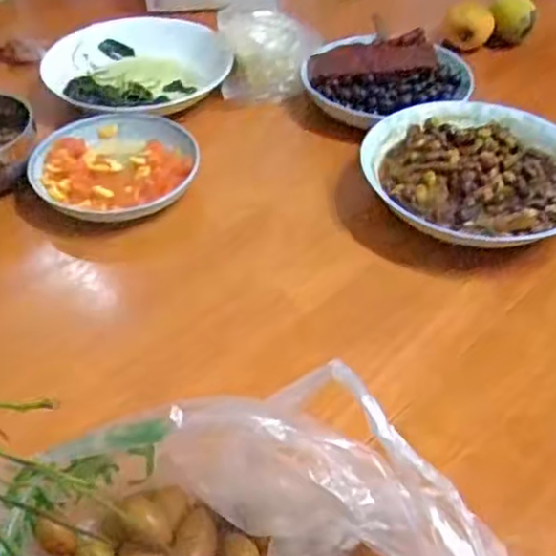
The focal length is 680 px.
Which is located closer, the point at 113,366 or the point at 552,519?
the point at 552,519

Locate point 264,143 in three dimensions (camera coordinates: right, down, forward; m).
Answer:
(-0.015, -0.136, 0.698)

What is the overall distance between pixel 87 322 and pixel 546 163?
0.418 metres

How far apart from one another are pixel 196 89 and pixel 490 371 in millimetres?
451

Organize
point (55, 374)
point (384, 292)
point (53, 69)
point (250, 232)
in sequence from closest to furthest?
point (55, 374)
point (384, 292)
point (250, 232)
point (53, 69)

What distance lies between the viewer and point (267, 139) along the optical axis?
705 millimetres

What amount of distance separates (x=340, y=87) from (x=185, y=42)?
0.224 m

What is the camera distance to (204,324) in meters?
0.522

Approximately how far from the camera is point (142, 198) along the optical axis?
0.597 m

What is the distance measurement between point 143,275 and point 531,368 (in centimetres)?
30.8

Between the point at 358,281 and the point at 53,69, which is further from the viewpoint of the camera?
the point at 53,69

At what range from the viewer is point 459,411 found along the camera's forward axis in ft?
1.526

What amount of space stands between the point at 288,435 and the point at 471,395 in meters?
0.190

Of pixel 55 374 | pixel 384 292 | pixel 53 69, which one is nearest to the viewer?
pixel 55 374

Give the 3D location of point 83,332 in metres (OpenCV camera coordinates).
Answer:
(-0.150, 0.042, 0.514)

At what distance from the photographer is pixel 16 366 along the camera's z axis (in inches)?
18.79

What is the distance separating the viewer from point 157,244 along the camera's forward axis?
596 mm

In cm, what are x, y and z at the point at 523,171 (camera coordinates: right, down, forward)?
(21.3, -9.2, 61.1)

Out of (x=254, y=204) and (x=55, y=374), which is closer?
(x=55, y=374)

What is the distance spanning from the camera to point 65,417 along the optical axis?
45.1cm

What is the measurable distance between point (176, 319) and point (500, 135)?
340 millimetres

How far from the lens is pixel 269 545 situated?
37.5 cm

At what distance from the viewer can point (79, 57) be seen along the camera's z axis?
0.802 m
